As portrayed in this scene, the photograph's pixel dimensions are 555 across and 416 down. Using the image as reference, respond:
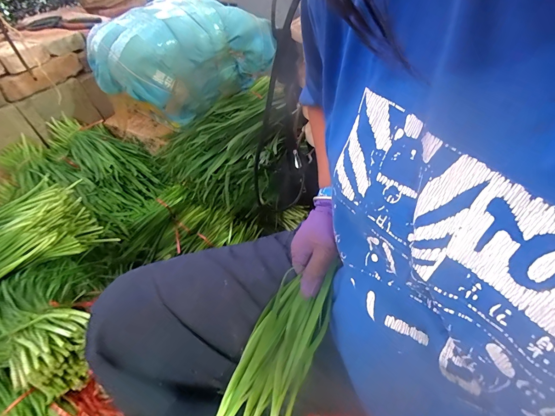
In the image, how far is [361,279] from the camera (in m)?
0.256

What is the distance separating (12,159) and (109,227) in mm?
462

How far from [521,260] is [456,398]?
0.134 meters

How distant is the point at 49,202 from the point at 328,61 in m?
0.708

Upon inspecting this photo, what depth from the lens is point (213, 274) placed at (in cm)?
39.6

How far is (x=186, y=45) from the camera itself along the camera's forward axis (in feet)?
2.730

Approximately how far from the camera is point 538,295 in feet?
0.465

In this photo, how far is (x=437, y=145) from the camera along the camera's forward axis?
158mm

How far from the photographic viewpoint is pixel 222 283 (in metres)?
0.388

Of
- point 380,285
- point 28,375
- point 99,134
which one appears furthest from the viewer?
point 99,134

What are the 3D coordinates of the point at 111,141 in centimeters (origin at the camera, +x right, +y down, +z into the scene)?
(-53.7, -22.1, 105.0)

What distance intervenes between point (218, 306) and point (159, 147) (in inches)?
29.64

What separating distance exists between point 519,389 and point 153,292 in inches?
14.01

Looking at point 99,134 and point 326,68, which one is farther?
point 99,134

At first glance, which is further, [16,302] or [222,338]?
[16,302]

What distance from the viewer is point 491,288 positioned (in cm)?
16.1

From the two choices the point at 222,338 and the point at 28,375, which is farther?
the point at 28,375

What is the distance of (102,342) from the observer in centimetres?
38.5

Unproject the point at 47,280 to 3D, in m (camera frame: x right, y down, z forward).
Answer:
(-0.423, 0.132, 0.622)

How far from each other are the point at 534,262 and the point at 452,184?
0.170ft

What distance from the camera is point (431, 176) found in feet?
0.535

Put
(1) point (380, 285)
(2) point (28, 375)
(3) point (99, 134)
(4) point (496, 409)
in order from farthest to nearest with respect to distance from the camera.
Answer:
(3) point (99, 134) → (2) point (28, 375) → (1) point (380, 285) → (4) point (496, 409)

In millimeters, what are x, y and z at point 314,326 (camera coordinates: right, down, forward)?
(39, 121, 326)
